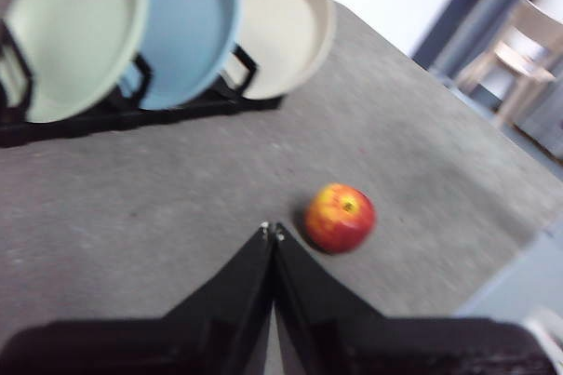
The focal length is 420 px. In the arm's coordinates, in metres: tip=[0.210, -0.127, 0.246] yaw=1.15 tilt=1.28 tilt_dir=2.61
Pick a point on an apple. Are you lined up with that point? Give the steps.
Apple: at (340, 218)
Spot straight below the gripper: below the image
Error right in the image: about 0.148 m
Error up in the image: about 0.218 m
Image right, in the arm's axes = (cos(yaw), sin(yaw)) = (cos(1.15), sin(1.15)) = (0.408, 0.913)
Image up, in the arm's axes = (-sin(yaw), cos(yaw)) = (-0.913, 0.408)
Move = error right * image right + error up * image up = 0.148 * (0.408, 0.913) + 0.218 * (-0.913, 0.408) = (-0.139, 0.224) m
Goal = tip + move = (0.210, -0.127) + (-0.139, 0.224) = (0.071, 0.097) m
Length of the move = sqrt((-0.139)^2 + 0.224^2) = 0.264 m
Lined up (within 0.02 m)? 0.264 >= 0.02, so no
